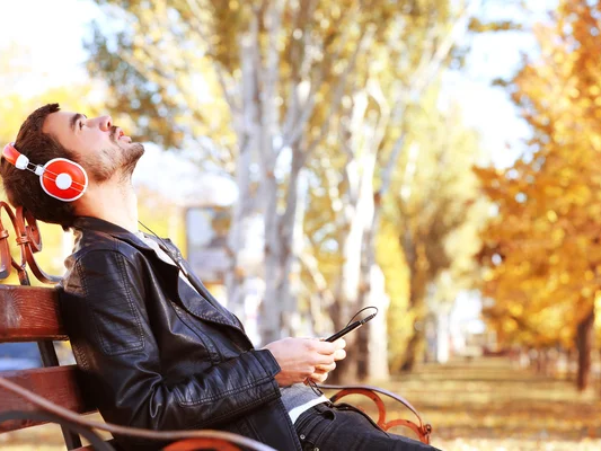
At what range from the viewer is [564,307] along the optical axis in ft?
96.9

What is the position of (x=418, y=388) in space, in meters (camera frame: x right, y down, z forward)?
(2.79, 3.84, 26.85)

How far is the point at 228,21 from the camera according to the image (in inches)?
673

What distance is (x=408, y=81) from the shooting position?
24.3 meters

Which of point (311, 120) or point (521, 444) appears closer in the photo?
point (521, 444)

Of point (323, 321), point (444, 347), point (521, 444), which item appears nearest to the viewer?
point (521, 444)

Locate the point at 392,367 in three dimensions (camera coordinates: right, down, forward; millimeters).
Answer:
(3160, 4836, 38945)

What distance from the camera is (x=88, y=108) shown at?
23.3 metres

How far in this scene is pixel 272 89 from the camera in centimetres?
1741

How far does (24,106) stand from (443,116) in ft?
50.2

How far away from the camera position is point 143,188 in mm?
50389

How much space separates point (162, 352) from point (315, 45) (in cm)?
1677

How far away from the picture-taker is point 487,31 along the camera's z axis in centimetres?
2340

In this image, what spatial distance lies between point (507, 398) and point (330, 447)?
65.1 feet

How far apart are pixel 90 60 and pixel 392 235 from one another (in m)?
22.7

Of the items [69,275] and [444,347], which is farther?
[444,347]

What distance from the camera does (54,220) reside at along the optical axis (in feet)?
12.0

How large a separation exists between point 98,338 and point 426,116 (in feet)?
96.2

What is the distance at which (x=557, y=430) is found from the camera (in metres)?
14.0

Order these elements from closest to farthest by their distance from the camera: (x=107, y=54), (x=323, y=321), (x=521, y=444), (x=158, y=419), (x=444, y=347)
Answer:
(x=158, y=419), (x=521, y=444), (x=107, y=54), (x=323, y=321), (x=444, y=347)

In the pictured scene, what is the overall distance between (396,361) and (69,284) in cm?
3612

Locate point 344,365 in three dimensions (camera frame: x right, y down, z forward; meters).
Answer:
(1.04, 3.33, 27.00)

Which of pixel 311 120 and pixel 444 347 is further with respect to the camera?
pixel 444 347
